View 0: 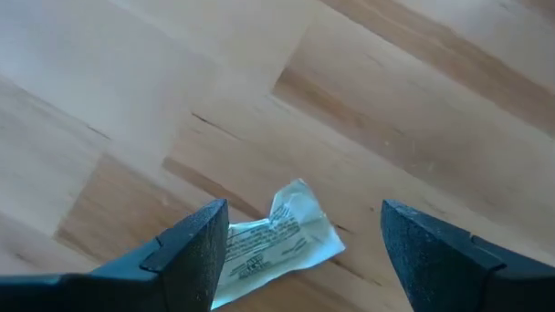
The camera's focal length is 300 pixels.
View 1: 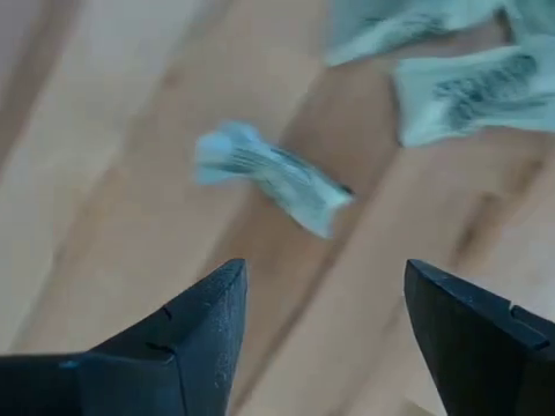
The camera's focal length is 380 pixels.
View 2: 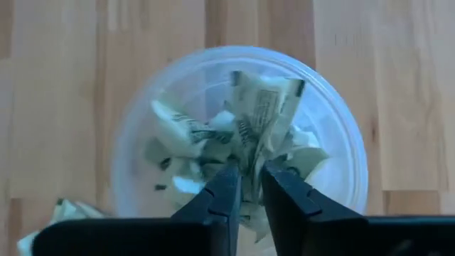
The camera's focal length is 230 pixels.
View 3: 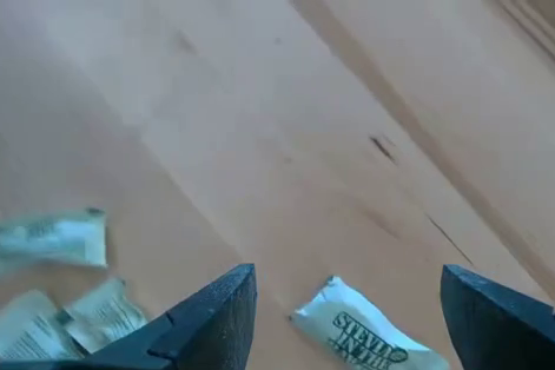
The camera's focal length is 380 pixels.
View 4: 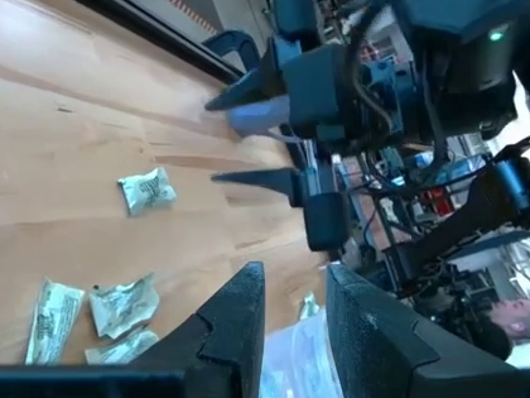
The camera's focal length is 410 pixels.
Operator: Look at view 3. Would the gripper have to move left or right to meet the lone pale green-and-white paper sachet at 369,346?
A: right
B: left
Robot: A
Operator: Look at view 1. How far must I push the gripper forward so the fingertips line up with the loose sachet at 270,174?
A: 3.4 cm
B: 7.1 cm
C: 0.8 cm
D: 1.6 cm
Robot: A
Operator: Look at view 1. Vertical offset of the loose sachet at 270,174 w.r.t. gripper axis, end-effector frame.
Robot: Up 2.0 cm.
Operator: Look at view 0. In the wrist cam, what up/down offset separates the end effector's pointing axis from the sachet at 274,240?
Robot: Down 1.6 cm.
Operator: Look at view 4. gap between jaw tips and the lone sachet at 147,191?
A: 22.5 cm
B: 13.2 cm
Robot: A
